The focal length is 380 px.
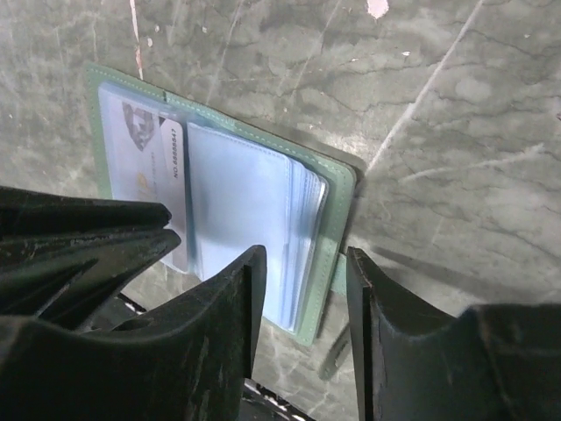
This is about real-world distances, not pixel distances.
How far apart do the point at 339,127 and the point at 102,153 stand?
0.543ft

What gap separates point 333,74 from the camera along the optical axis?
135 millimetres

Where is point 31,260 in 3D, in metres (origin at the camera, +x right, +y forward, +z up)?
(-0.085, 0.140, -0.017)

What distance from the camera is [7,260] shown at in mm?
135

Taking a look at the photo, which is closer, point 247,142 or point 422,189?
point 422,189

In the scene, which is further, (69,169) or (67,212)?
(69,169)

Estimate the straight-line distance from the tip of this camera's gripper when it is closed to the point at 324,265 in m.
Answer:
0.028

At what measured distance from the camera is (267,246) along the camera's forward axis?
0.182 m

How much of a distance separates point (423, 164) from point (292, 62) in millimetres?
62

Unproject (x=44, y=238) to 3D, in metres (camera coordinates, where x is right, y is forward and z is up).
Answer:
(-0.092, 0.159, -0.011)

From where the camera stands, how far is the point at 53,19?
0.713 ft

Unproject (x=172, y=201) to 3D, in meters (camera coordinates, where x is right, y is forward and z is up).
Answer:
(-0.058, 0.215, 0.005)

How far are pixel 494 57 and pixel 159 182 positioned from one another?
0.567ft

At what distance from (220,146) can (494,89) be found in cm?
11.4

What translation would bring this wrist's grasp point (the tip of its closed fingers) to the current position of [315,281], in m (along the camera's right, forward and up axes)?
(0.007, 0.034, -0.016)

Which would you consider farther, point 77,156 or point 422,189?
point 77,156

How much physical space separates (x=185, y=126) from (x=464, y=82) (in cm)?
12.5

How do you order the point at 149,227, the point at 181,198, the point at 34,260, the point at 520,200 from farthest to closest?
1. the point at 181,198
2. the point at 149,227
3. the point at 34,260
4. the point at 520,200

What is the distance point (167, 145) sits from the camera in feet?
0.650

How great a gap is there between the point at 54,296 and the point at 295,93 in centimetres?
12.2

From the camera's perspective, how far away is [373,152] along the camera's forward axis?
0.450 ft

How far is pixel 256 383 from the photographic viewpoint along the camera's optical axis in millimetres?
253

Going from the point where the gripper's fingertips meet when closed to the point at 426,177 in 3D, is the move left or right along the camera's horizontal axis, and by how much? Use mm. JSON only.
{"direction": "right", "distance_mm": 41}

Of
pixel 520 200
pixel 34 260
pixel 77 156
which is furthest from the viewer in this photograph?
pixel 77 156

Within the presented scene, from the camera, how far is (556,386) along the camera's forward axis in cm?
2.8

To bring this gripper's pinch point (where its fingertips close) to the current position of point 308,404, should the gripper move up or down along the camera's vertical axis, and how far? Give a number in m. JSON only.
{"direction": "down", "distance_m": 0.099}

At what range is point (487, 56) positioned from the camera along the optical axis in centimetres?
10.4
